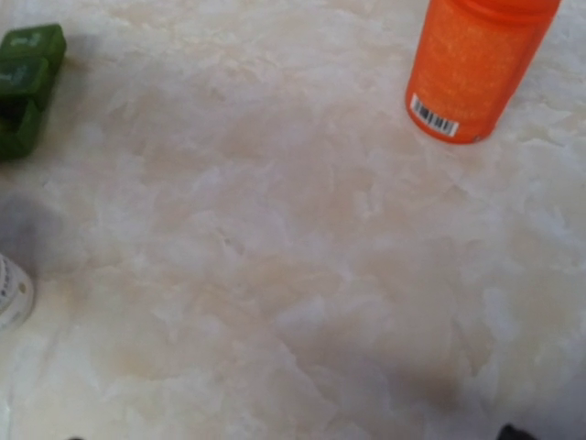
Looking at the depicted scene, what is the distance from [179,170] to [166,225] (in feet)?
0.101

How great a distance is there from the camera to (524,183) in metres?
0.225

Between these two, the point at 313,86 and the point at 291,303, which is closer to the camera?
the point at 291,303

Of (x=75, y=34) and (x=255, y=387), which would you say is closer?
(x=255, y=387)

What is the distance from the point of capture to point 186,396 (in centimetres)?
18.4

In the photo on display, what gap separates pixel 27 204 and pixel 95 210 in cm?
4.1

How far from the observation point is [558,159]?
0.231 meters

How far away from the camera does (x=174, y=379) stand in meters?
0.187

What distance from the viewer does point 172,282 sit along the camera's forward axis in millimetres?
207

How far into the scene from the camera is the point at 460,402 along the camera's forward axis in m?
0.180

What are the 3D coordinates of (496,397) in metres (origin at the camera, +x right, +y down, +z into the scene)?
(0.088, 0.074, 0.180)

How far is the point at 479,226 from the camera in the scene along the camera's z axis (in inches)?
8.46

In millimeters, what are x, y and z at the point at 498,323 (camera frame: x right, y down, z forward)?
(93, 45, 194)

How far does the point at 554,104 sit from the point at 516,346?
148 mm

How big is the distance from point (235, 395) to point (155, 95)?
0.169m

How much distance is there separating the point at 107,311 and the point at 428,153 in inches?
6.87

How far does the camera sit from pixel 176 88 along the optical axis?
0.848 feet

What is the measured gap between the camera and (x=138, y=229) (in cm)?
21.9

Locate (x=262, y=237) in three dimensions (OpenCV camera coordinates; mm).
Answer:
(-12, 8, 216)

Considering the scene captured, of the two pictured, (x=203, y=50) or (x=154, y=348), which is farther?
(x=203, y=50)

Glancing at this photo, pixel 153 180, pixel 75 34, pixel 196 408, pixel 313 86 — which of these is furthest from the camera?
pixel 75 34

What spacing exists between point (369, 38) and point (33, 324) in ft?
0.798

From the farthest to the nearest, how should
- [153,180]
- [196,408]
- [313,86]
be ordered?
[313,86] → [153,180] → [196,408]
